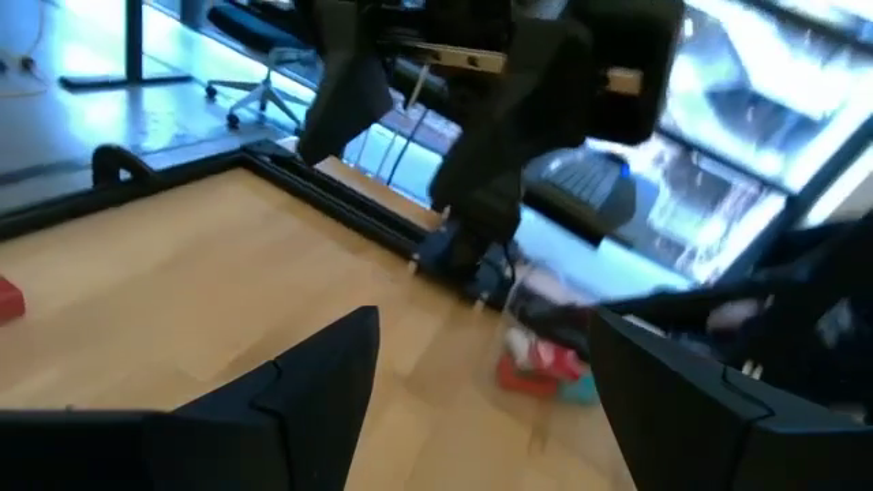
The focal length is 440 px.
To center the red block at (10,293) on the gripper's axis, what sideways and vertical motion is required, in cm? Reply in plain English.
It's 34.7 centimetres to the left and 9.4 centimetres down in the gripper's frame.

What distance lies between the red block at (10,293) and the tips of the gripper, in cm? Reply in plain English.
About 41.8 centimetres from the red block at (10,293).

